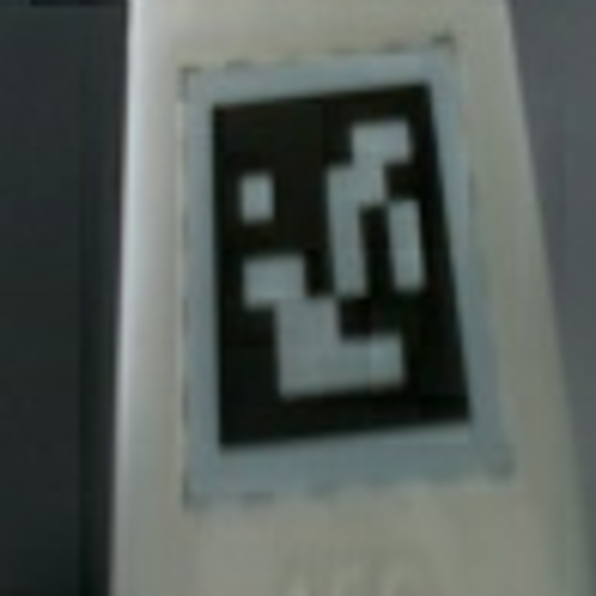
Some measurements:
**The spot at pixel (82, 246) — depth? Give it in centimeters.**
26.0 centimeters.

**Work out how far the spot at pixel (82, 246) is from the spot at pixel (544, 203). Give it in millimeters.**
124 millimeters.

